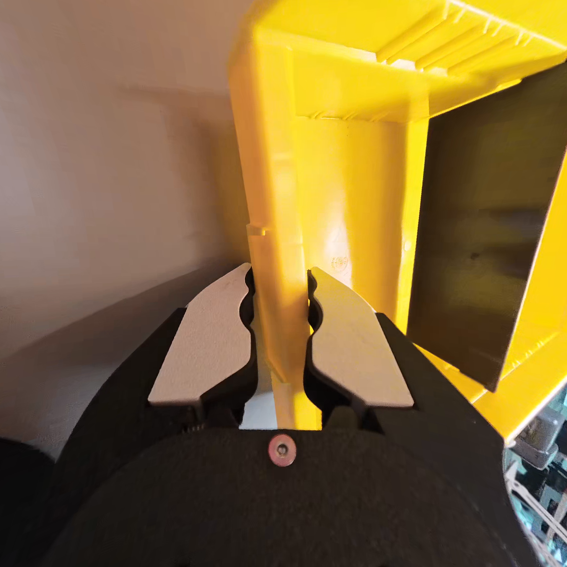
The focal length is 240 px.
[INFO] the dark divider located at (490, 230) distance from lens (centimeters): 15.6
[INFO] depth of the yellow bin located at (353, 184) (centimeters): 15.9
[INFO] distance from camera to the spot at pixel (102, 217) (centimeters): 11.0
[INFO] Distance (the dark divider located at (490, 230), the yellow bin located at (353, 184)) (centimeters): 9.5
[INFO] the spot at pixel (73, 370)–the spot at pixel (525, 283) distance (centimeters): 26.0
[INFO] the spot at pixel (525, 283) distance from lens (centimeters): 14.6
